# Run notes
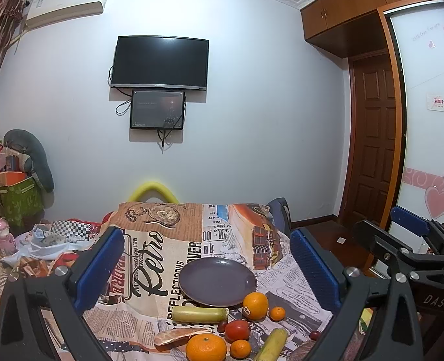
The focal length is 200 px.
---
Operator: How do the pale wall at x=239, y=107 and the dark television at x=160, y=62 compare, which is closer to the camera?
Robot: dark television
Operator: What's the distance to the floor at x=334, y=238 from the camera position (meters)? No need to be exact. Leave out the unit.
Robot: 1.8
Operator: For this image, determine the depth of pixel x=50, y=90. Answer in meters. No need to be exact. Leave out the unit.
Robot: 1.0
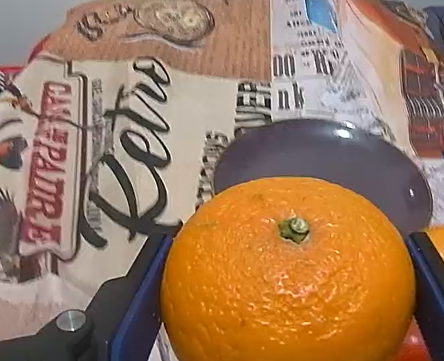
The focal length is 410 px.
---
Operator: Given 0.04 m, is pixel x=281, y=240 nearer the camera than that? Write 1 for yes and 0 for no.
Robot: 0
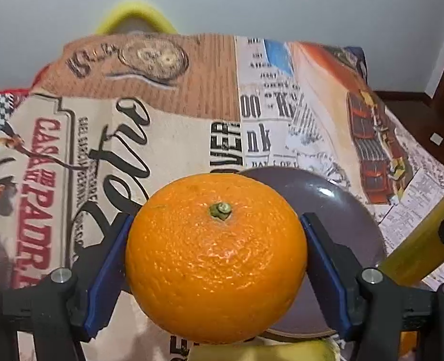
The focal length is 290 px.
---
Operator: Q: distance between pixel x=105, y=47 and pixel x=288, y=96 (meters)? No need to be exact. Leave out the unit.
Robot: 0.3
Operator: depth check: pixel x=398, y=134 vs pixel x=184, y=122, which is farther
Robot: pixel x=398, y=134
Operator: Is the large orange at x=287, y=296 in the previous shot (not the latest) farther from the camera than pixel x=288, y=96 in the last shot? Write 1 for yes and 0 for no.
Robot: 0
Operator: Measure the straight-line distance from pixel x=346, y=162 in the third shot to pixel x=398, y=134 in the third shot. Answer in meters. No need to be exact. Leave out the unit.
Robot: 0.2
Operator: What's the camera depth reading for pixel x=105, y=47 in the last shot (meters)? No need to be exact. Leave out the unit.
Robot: 0.5
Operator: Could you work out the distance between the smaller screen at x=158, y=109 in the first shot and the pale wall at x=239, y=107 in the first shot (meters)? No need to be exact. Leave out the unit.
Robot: 0.7
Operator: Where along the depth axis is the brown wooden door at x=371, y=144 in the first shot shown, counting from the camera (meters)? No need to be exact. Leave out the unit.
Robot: 1.7
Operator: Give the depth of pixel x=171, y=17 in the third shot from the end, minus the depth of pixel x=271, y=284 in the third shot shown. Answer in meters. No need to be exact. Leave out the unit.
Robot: 1.1
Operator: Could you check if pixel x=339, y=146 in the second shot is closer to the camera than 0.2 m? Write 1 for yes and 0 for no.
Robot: 0
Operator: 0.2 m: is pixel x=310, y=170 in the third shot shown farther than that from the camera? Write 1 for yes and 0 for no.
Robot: 1
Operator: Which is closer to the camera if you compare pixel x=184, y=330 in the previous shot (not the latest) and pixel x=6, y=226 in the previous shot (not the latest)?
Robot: pixel x=184, y=330 in the previous shot (not the latest)
